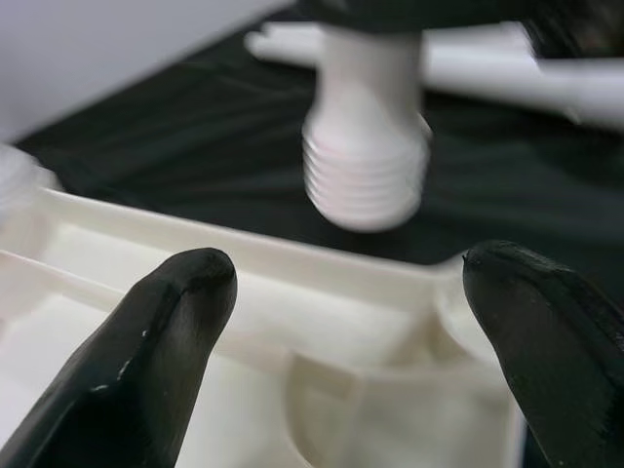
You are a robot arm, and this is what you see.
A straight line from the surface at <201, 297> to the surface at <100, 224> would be 25 cm long.
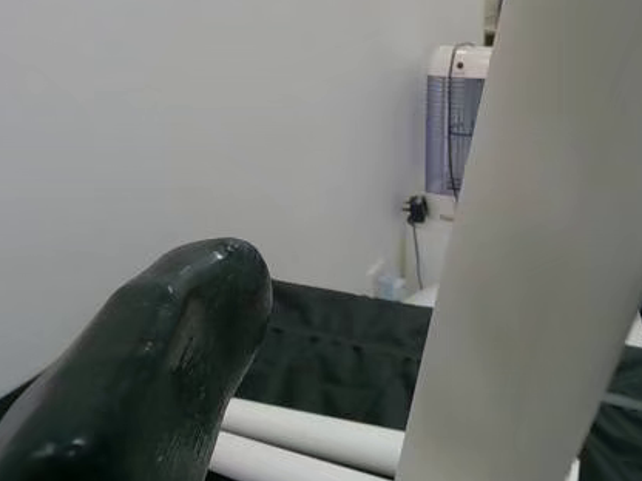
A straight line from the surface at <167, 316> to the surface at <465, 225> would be 4 cm long.
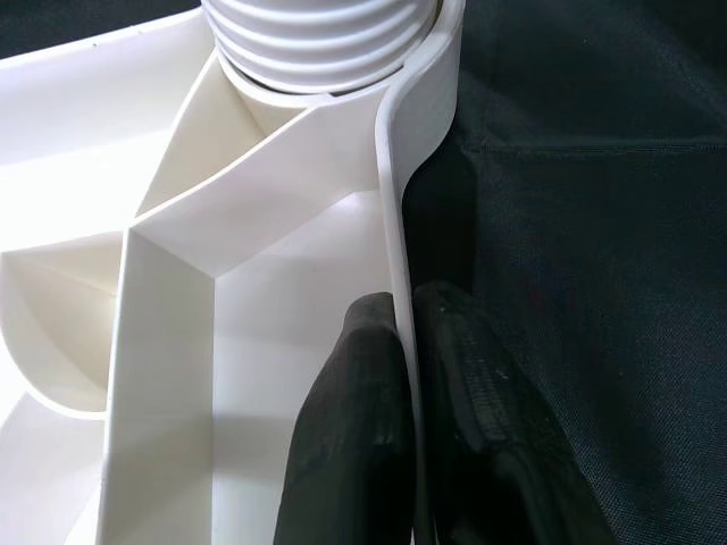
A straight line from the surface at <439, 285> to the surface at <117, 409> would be 8 cm long.
